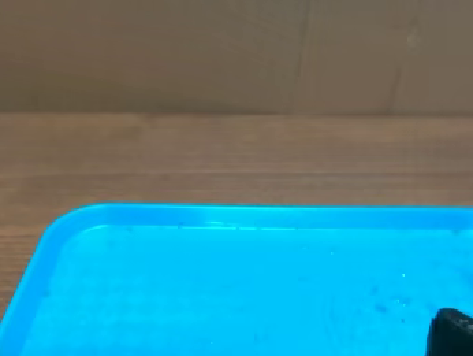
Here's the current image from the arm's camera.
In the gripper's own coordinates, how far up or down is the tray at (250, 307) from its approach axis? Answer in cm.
Down by 15.1 cm

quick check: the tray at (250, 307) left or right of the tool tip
Right

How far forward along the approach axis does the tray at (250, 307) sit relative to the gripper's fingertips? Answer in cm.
Approx. 16.7 cm

